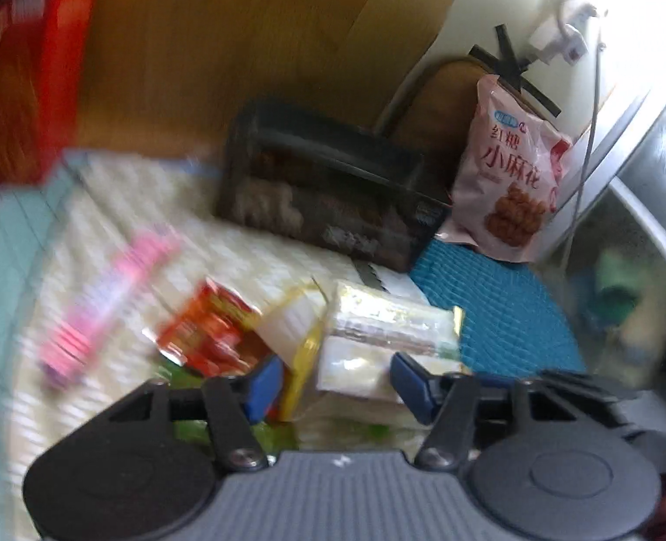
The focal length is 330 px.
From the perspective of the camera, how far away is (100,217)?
7.81 inches

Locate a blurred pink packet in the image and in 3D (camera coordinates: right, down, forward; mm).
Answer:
(110,298), at (-136, 16, 164)

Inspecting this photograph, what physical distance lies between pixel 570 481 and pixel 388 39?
394mm

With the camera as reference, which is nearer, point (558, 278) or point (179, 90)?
point (179, 90)

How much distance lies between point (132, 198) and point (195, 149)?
0.112 m

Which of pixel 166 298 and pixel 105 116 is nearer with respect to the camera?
pixel 166 298

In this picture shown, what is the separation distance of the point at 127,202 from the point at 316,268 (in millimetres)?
168

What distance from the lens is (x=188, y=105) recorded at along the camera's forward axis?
0.314 metres

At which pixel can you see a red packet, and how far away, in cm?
[211, 334], 17.3 cm

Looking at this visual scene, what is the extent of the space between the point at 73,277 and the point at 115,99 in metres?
0.253

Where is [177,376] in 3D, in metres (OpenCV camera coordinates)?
(-0.082, 0.055, 0.150)

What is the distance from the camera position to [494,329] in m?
0.304

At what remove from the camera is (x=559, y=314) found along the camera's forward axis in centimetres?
41.0

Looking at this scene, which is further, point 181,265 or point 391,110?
point 391,110

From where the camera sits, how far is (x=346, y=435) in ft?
0.569

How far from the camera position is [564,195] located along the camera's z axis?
1.683 ft

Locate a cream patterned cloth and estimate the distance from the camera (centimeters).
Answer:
[128, 211], 21.6 centimeters

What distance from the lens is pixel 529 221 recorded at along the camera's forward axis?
0.402m

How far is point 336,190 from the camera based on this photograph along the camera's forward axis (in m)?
0.248

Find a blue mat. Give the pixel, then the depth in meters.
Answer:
[503, 312], 0.333 meters

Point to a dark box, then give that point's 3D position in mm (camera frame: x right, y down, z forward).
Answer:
[329,190], at (-3, -62, 247)

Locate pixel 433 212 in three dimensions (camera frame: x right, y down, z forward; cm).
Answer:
(8.6, -5.1, 26.8)
